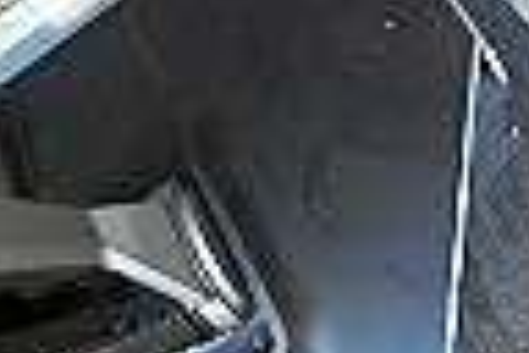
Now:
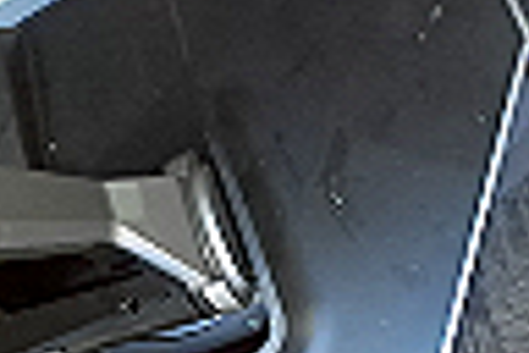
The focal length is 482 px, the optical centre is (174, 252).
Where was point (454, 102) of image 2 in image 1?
[418, 104]
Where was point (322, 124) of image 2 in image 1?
[297, 140]
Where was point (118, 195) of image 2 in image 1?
[105, 222]
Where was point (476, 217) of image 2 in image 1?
[457, 210]
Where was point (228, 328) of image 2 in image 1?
[232, 350]
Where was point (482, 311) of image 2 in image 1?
[486, 309]
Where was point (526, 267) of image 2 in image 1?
[522, 261]
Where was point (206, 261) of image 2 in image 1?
[201, 282]
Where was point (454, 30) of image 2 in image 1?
[408, 41]
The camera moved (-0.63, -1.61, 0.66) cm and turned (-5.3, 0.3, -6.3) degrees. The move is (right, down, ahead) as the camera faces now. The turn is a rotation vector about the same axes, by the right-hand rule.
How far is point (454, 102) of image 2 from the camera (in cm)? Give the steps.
Match in image 1: (418, 104)
Lens distortion: small
Without the rotation = (418, 104) rotated by (5.3, -0.3, 6.3) degrees = (440, 83)
Shift in y = 83 - 102 = -19 px
Pixels from centre = 83 - 252 = -169 px
Depth = (focal length × move down - pixels from centre × move ahead) / shift = (482 × (-1.61) - (-169) × 0.66) / (-19) = (-776.02 - (-111.54)) / (-19) = -664.48 / (-19) = 35.0 cm
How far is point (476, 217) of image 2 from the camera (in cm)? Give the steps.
Match in image 1: (457, 210)
Lens distortion: small
Without the rotation = (457, 210) rotated by (5.3, -0.3, 6.3) degrees = (462, 196)
Shift in y = 196 - 217 = -21 px
Pixels from centre = 196 - 252 = -56 px
Depth = (focal length × move down - pixels from centre × move ahead) / shift = (482 × (-1.61) - (-56) × 0.66) / (-21) = (-776.02 - (-36.96)) / (-21) = -739.06 / (-21) = 35.2 cm
